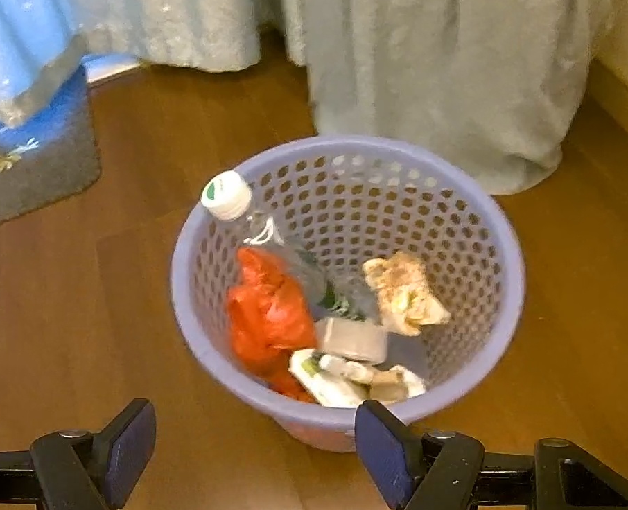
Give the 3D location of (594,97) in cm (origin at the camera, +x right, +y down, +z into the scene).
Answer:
(50.6, -28.6, 78.8)

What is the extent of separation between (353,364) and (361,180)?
6.05 inches

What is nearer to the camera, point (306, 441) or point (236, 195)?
point (236, 195)

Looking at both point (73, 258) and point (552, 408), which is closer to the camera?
point (552, 408)

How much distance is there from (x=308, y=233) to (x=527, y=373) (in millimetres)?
271

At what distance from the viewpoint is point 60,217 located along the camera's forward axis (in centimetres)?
63.3

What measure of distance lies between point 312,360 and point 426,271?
146 millimetres

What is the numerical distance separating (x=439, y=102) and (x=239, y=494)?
19.16 inches

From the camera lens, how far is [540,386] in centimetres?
48.4

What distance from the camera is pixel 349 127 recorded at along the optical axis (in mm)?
665

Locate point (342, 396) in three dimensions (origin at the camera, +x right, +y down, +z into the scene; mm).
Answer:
(22, 100, 355)

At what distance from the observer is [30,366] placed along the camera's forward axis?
501 millimetres

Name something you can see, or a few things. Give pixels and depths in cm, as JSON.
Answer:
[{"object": "lavender perforated waste basket", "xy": [464, 251], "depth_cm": 39.7}, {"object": "white cap", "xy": [227, 195], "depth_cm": 34.9}, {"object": "crumpled orange bag", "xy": [267, 309], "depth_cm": 37.2}, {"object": "crumpled paper wad", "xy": [404, 289], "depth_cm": 42.5}]

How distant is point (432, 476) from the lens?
0.078 metres

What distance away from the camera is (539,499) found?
6.8 centimetres

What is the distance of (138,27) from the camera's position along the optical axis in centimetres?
77.0

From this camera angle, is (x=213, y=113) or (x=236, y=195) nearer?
(x=236, y=195)

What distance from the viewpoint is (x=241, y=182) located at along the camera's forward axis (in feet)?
1.167
